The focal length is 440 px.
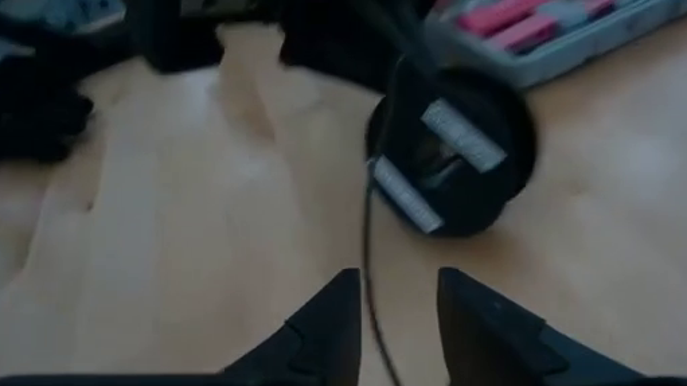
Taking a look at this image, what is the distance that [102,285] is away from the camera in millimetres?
242

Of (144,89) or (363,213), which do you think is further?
(144,89)

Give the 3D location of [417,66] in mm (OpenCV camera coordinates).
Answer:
(31, -53, 186)

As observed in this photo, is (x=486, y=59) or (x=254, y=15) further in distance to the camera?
(x=486, y=59)

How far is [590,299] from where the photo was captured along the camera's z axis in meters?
0.167

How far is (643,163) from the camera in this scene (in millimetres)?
207

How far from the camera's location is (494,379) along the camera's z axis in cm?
6.9

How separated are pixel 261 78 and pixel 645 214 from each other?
29.1cm

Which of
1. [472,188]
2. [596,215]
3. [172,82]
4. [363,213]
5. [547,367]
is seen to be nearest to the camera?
[547,367]

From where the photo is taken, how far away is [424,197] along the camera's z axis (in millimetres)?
185

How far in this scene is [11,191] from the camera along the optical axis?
342 millimetres

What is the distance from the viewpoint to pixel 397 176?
190 millimetres

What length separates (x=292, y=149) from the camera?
287 millimetres

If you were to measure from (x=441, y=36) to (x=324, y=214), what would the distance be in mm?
158

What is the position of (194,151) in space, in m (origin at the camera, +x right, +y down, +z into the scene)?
(-0.107, -0.030, 0.316)

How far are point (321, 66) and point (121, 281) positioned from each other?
0.159 m

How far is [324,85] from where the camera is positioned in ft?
1.098

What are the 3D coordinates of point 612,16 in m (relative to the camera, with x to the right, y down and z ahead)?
(0.159, -0.104, 0.256)

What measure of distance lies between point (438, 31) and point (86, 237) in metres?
0.269

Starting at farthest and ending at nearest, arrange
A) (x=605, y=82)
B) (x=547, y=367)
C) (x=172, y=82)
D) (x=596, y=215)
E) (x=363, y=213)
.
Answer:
1. (x=172, y=82)
2. (x=605, y=82)
3. (x=363, y=213)
4. (x=596, y=215)
5. (x=547, y=367)

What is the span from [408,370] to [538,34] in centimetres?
22.6

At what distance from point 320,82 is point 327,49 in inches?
5.18

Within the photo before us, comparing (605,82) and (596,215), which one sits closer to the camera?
(596,215)
